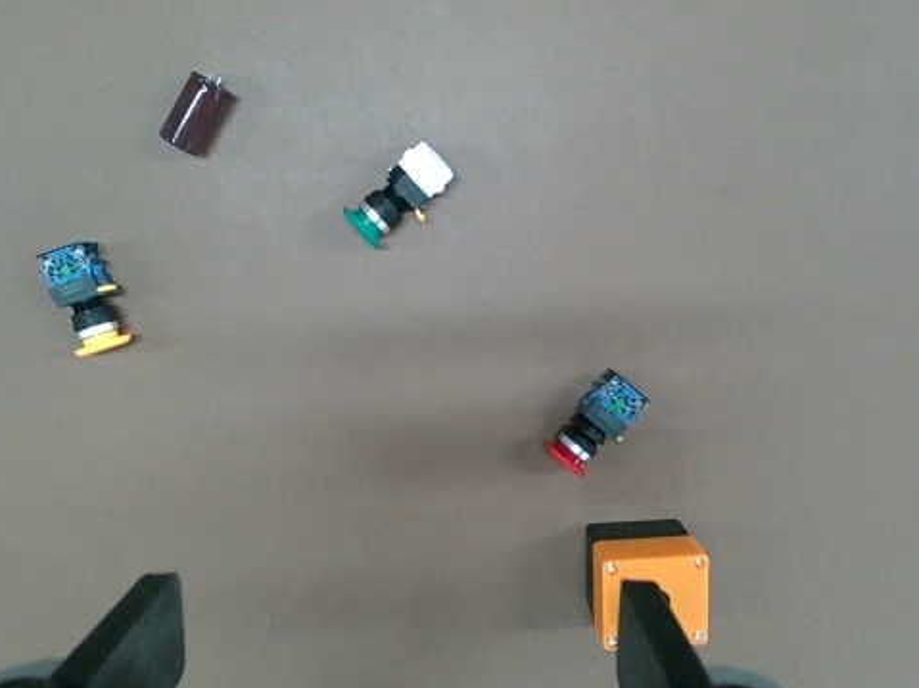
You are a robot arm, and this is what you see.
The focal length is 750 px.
With respect to the gripper tips, the lateral displacement of the maroon cylinder is 159 mm to the left.
The remaining forward travel before the fingers are even with the maroon cylinder is 366 mm.
